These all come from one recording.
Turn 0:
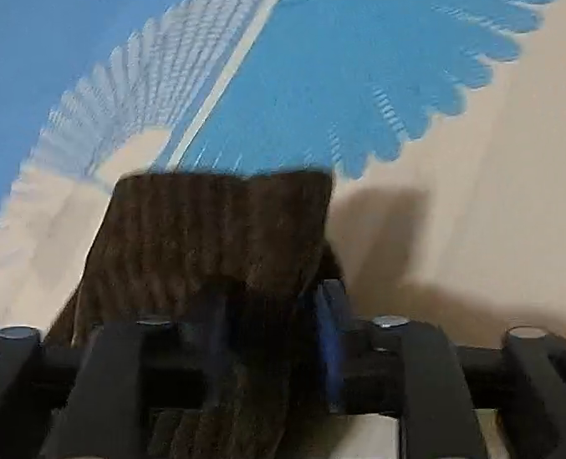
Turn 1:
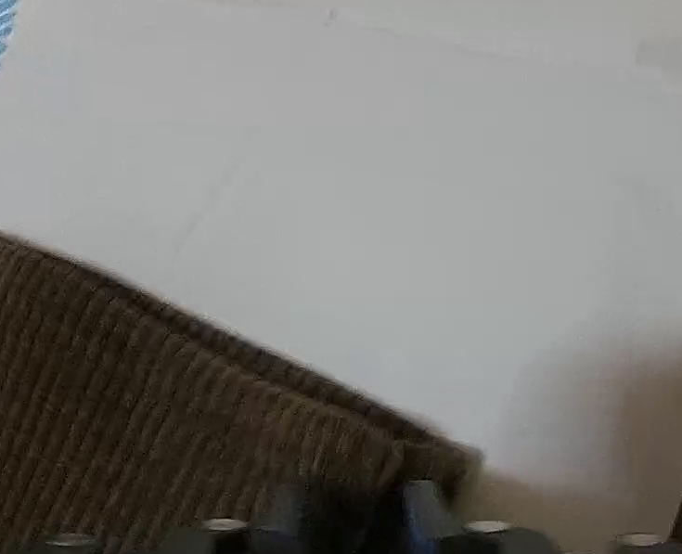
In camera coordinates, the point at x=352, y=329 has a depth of 22 centimeters.
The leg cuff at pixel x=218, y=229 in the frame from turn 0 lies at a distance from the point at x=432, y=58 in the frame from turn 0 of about 12 centimeters.
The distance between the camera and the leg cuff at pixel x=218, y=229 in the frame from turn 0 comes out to 16 centimeters.
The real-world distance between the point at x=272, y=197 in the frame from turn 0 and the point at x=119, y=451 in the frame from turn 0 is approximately 10 centimeters.
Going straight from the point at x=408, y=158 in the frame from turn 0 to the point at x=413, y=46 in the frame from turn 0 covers 5 centimeters.
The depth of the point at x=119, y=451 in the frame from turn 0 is 7 centimeters.
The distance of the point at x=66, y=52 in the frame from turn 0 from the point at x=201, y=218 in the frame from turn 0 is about 34 centimeters.
